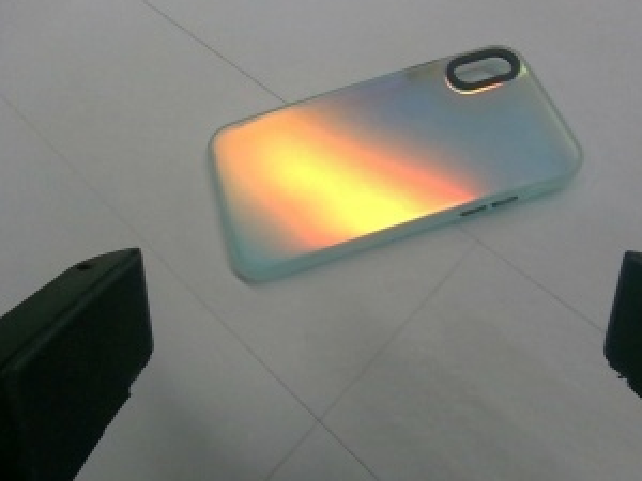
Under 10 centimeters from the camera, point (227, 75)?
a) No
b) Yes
a) No

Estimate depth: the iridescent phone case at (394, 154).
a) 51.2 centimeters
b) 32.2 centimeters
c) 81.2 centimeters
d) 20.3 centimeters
d) 20.3 centimeters

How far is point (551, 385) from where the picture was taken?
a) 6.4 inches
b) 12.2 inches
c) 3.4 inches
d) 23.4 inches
a) 6.4 inches

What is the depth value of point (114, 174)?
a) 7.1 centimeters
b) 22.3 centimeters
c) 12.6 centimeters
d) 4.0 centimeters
b) 22.3 centimeters

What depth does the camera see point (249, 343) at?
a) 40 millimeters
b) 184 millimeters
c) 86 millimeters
b) 184 millimeters

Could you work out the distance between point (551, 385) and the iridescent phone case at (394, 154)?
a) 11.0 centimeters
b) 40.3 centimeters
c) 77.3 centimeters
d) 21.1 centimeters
a) 11.0 centimeters

